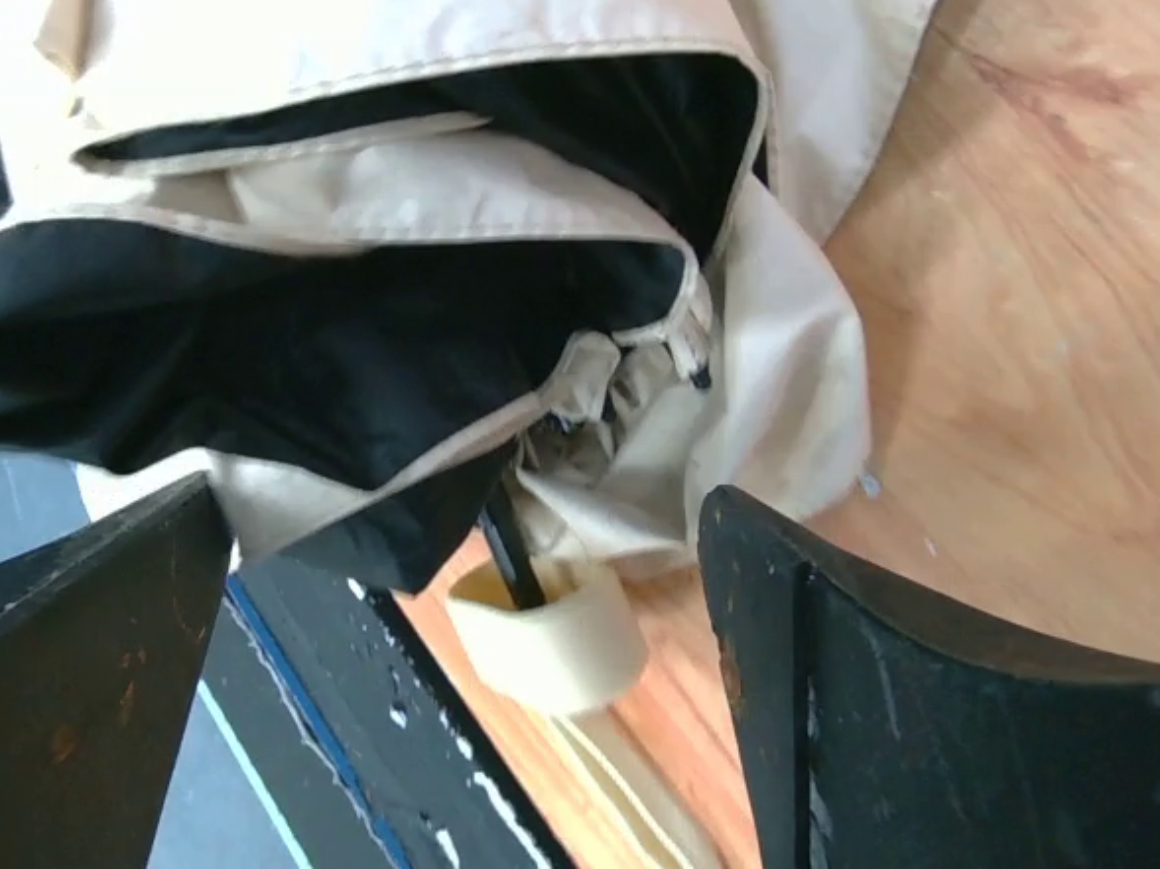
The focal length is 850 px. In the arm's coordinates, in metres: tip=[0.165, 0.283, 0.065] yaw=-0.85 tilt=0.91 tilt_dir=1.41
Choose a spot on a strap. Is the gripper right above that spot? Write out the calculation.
Strap: at (558, 657)
Where the gripper would land: (558, 456)
Gap right in the image: about 0.004 m
Gap up in the image: about -0.041 m
Image right, in the arm's axes = (cos(yaw), sin(yaw)) = (cos(-0.85), sin(-0.85)) = (0.660, -0.751)
Image up, in the arm's axes = (-sin(yaw), cos(yaw)) = (0.751, 0.660)
Move = gap right * image right + gap up * image up = 0.004 * (0.660, -0.751) + (-0.041) * (0.751, 0.660) = (-0.028, -0.030) m
New position = tip + move = (0.165, 0.283) + (-0.028, -0.030) = (0.137, 0.253) m
Length of the move = sqrt((-0.028)^2 + (-0.030)^2) = 0.041 m
Lined up (within 0.02 m)? 0.041 >= 0.02, so no
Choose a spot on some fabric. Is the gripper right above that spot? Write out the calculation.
Fabric: at (432, 180)
Where the gripper would land: (558, 456)
Gap right in the image: about 0.016 m (measured parallel to the ground, though from here the point appears left of the landing spot)
Gap up in the image: about 0.053 m
Image right, in the arm's axes = (cos(yaw), sin(yaw)) = (cos(-0.85), sin(-0.85)) = (0.660, -0.751)
Image up, in the arm's axes = (-sin(yaw), cos(yaw)) = (0.751, 0.660)
Move = gap right * image right + gap up * image up = 0.016 * (0.660, -0.751) + 0.053 * (0.751, 0.660) = (0.050, 0.023) m
New position = tip + move = (0.165, 0.283) + (0.050, 0.023) = (0.215, 0.306) m
Length of the move = sqrt(0.050^2 + 0.023^2) = 0.055 m
Lined up (within 0.02 m)? 0.055 >= 0.02, so no
